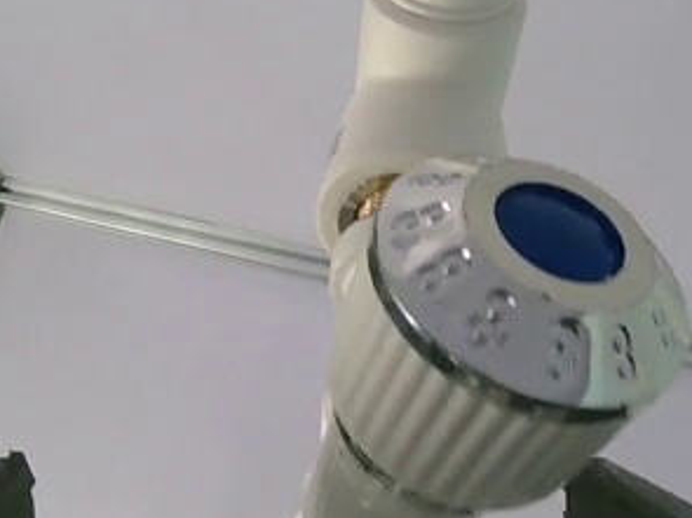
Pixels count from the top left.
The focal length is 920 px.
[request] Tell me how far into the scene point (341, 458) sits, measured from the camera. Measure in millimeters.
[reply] Approximately 114 millimeters.
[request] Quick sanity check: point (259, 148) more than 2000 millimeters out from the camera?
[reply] No.
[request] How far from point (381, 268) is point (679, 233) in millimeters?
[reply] Approximately 739 millimeters.
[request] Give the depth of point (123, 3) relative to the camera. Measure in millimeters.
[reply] Approximately 680 millimeters.
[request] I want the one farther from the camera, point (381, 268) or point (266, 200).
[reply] Point (266, 200).
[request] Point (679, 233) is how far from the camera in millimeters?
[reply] Approximately 784 millimeters.
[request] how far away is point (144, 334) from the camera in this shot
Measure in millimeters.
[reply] Approximately 1020 millimeters.
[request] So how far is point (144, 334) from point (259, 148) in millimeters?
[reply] Approximately 295 millimeters.
